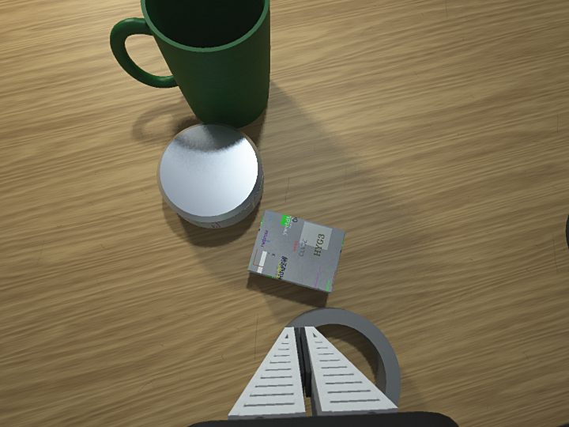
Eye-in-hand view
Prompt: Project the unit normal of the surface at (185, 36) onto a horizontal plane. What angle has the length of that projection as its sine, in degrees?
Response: 89

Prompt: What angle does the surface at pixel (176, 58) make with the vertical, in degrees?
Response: 0

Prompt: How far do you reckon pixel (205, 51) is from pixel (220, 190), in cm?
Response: 9.9

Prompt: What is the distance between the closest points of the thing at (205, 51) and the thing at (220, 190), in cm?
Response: 0.8

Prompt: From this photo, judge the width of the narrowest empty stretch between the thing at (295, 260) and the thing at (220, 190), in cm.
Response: 1.1

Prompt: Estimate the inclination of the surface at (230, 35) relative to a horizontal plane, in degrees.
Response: 88

